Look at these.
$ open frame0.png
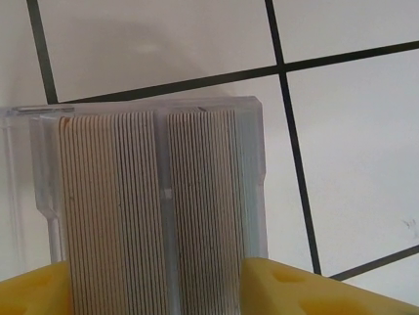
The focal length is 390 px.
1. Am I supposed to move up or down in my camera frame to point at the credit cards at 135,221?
Go up.
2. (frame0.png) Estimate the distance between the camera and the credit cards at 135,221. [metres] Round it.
Estimated at 0.09 m.
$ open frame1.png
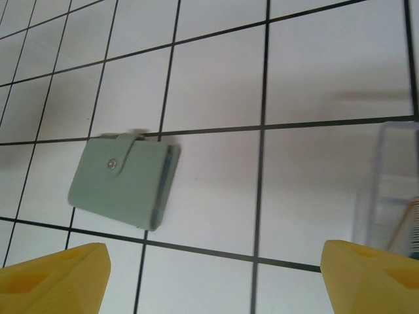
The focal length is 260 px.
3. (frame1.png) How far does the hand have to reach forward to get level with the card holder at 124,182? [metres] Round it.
0.13 m along the approach axis.
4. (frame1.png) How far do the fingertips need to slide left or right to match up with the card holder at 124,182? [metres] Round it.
0.08 m left to line up with the card holder at 124,182.
